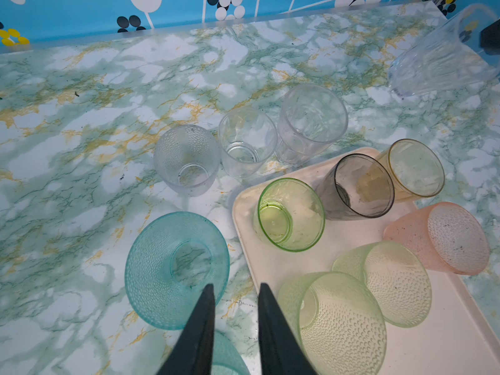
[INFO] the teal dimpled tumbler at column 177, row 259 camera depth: 10.6 inches
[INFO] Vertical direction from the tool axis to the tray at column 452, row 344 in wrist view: down
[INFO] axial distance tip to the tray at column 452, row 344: 3.2 inches
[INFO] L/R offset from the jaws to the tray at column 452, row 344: 10.9 inches right
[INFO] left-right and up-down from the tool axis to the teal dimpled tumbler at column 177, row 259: 2.8 inches left / 4.9 inches down
